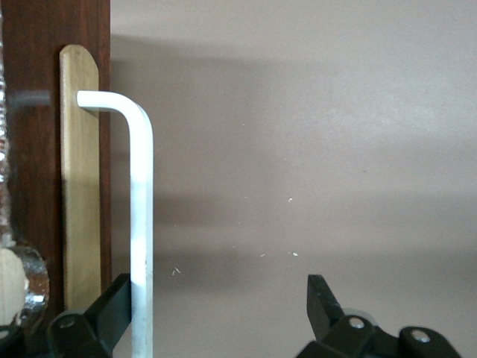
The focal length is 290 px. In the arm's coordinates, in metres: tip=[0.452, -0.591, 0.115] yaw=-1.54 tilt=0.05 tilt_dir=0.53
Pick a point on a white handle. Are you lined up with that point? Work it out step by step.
White handle: at (90, 100)
Spot straight below the gripper: (233, 238)
Offset right in the picture ~ -0.058 m
Offset up in the picture ~ 0.103 m
Picture right, in the arm's axes = (cos(yaw), sin(yaw)) = (cos(-1.54), sin(-1.54)) = (0.031, -1.000)
Picture up, in the arm's axes = (-sin(yaw), cos(yaw)) = (1.000, 0.031)
Move = offset right * picture right + offset up * picture up = -0.058 * (0.031, -1.000) + 0.103 * (1.000, 0.031) = (0.101, 0.061) m
Goal = tip + move = (0.452, -0.591) + (0.101, 0.061) = (0.553, -0.530) m
Distance to move = sqrt(0.101**2 + 0.061**2) = 0.118 m
Lined up (within 0.02 m)? 0.118 >= 0.02, so no
